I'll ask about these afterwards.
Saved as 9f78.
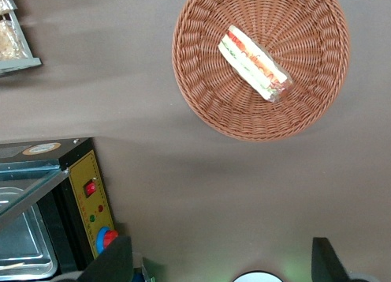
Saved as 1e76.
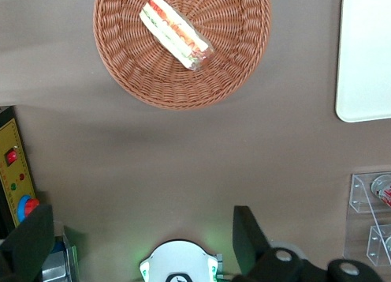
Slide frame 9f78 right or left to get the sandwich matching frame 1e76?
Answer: left
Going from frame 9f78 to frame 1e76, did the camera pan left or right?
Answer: right
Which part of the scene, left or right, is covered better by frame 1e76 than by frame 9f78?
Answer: right
